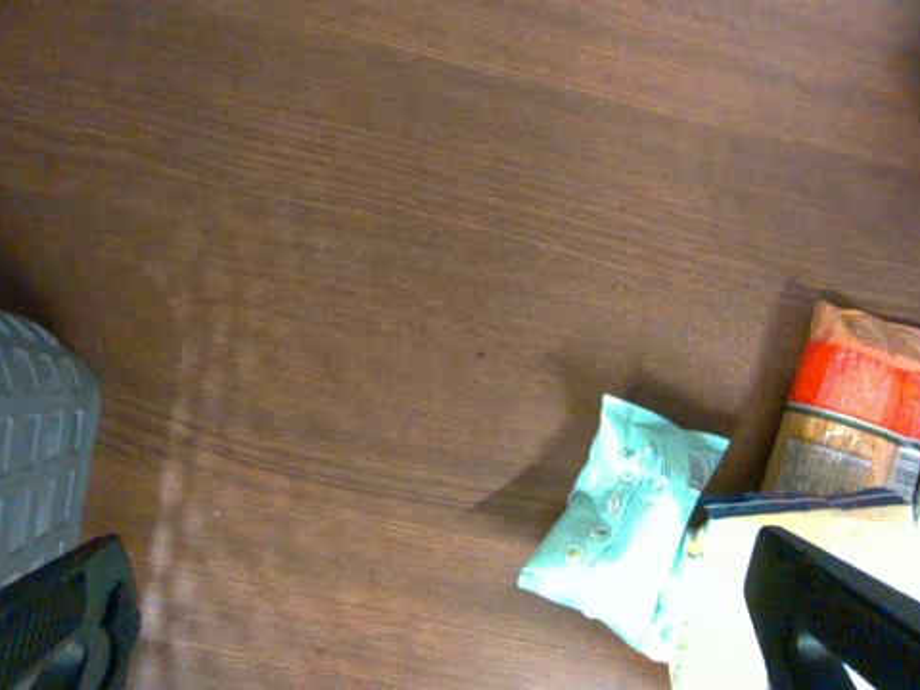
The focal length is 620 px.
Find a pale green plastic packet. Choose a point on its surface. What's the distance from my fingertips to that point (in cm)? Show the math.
Where the fingertips would meet: pixel (439, 566), depth ≈ 9.5 cm
Pale green plastic packet: pixel (602, 566), depth ≈ 33.2 cm
Forward = object depth - fingertip depth = 33.2 - 9.5 = 23.7 cm
Right of the fingertips ≈ 8.5 cm
Down from the fingertips ≈ 8.4 cm
Distance = √(forward² + right² + down²) = √(23.7² + 8.5² + 8.4²) = 26.5 cm
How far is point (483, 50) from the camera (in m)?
0.389
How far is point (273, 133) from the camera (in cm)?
37.9
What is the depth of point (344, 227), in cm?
37.9
